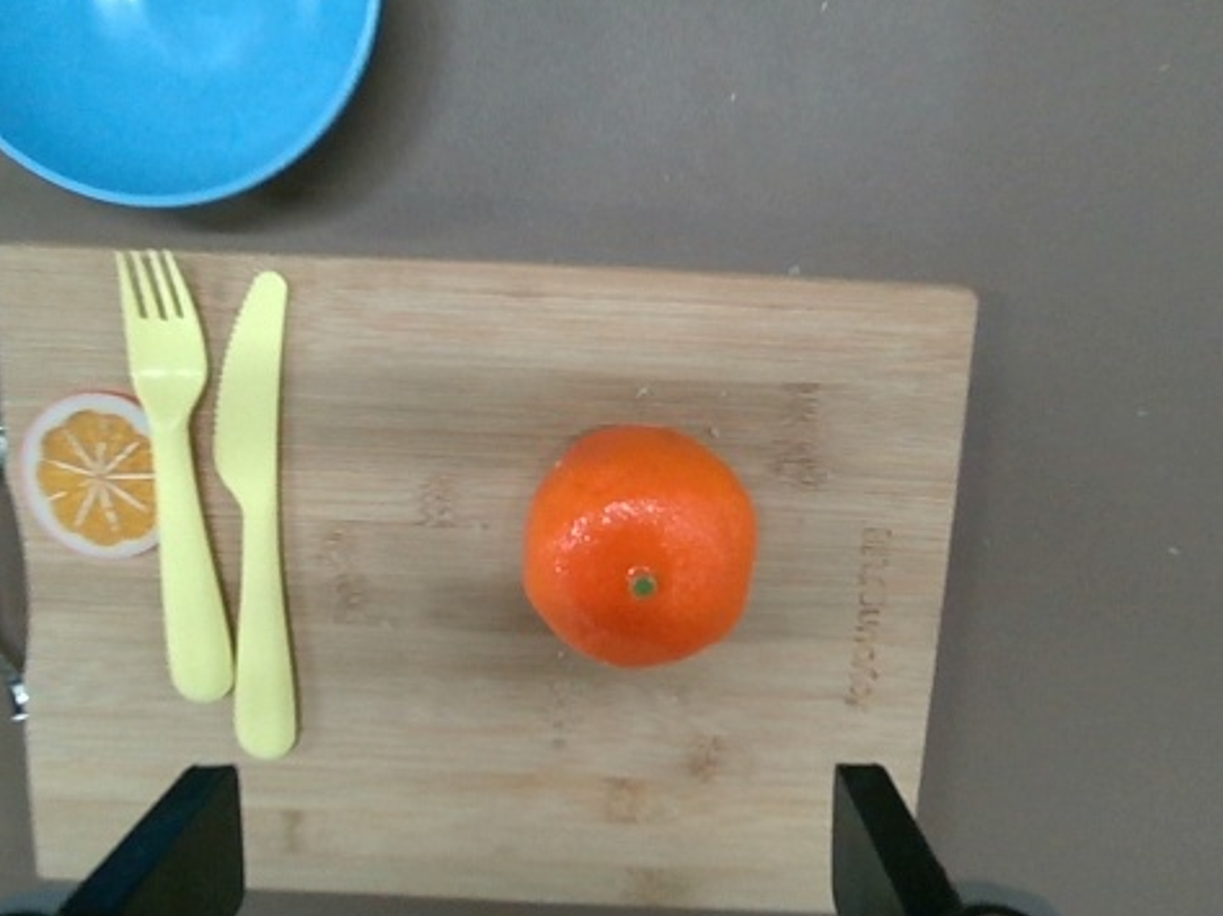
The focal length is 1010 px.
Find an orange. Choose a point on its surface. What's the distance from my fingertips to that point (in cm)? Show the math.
Where the fingertips would meet: pixel (540, 785), depth ~ 16.4 cm
Orange: pixel (645, 544), depth ~ 29.4 cm
Forward = object depth - fingertip depth = 29.4 - 16.4 = 13.0 cm
Right of the fingertips ~ 2.2 cm
Down from the fingertips ~ -2.2 cm
Total distance = sqrt(forward**2 + right**2 + down**2) = sqrt(13.0**2 + 2.2**2 + (-2.2)**2) = 13.4 cm
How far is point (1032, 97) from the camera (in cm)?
33.6
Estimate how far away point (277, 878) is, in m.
0.38
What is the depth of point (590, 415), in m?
0.34
